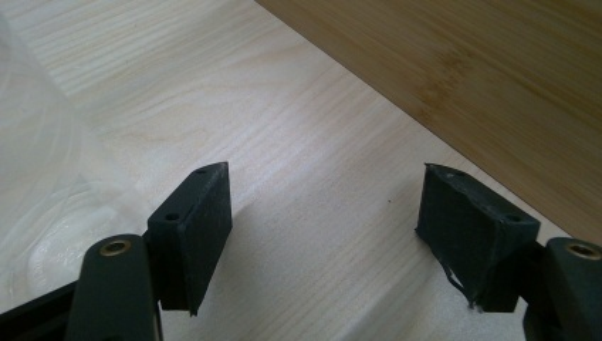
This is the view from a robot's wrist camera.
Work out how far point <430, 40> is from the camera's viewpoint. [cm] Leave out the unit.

10.2

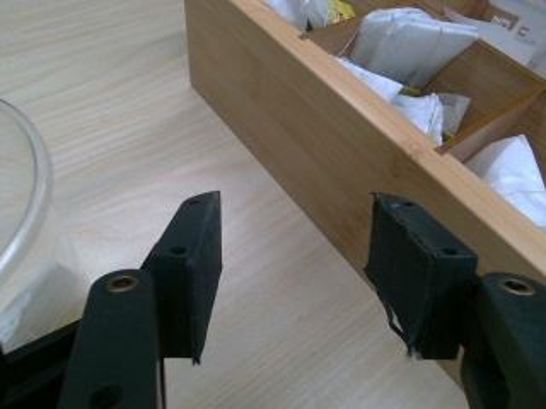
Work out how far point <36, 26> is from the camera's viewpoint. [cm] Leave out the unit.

25.5

